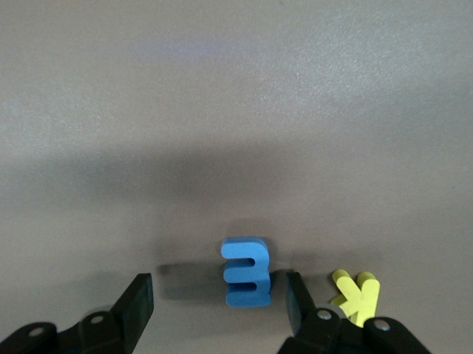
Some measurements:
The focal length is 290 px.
Based on the photo, the length of the blue letter is estimated at 37 millimeters.
To fit around the blue letter, the fingers should spread 23 millimeters.
